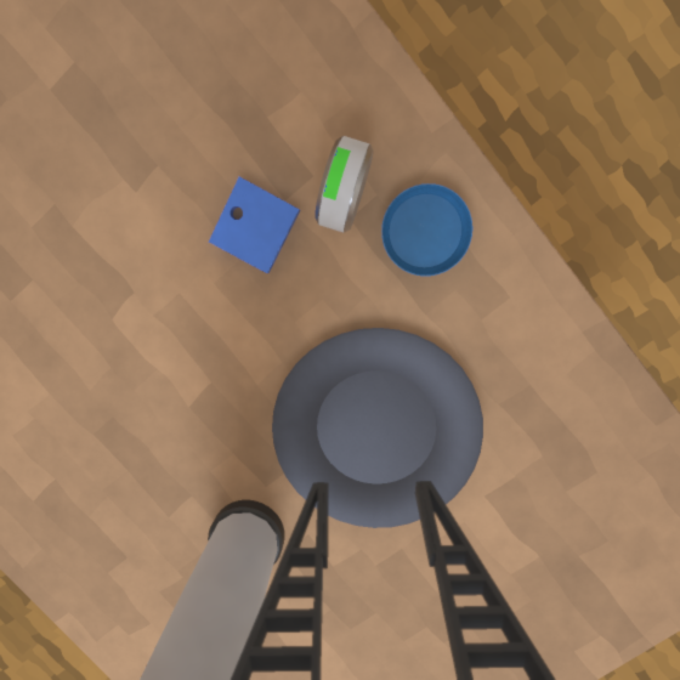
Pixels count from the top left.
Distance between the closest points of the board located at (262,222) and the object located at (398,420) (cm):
9
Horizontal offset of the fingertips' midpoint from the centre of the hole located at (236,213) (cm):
18
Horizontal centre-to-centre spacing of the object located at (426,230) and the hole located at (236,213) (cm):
20
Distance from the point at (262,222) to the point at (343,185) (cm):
12
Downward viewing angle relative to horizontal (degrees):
79
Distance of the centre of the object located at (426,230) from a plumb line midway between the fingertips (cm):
10
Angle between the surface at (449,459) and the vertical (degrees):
80
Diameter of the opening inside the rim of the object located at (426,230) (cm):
9
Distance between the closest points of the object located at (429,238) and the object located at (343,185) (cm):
3
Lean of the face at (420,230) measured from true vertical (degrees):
90
